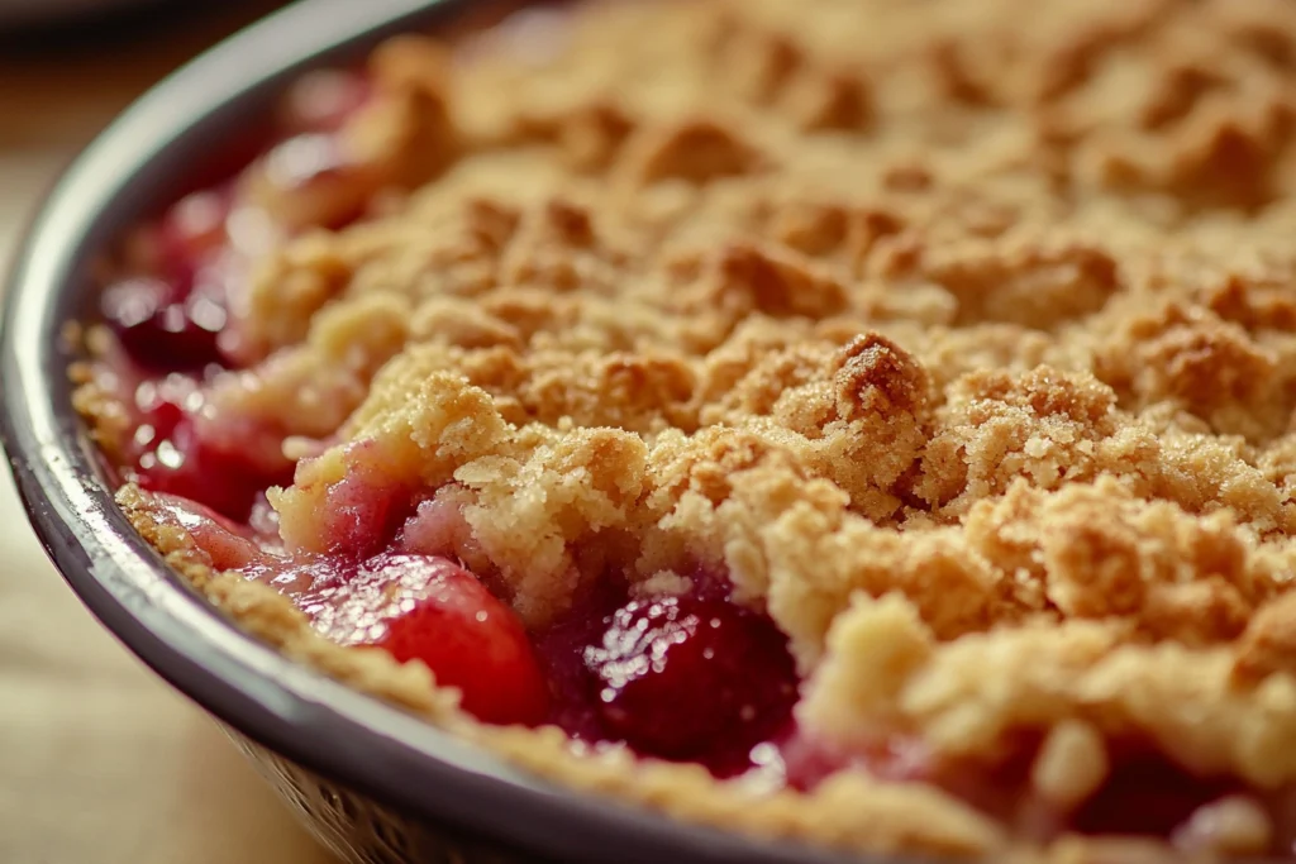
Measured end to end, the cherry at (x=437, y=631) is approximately 2.2 cm.
